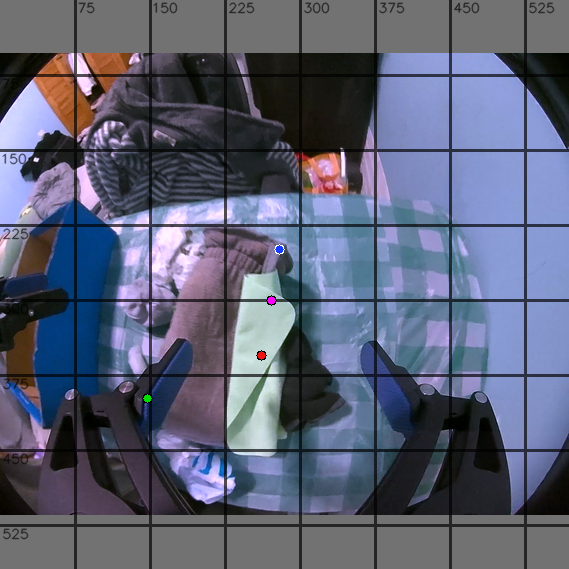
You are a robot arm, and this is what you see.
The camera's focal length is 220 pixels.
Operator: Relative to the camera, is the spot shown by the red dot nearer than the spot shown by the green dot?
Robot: no
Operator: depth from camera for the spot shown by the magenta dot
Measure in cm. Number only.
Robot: 17
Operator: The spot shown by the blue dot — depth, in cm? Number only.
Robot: 18
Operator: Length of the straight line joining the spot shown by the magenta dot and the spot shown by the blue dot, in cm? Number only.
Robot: 4
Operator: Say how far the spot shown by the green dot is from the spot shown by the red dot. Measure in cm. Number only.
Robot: 11
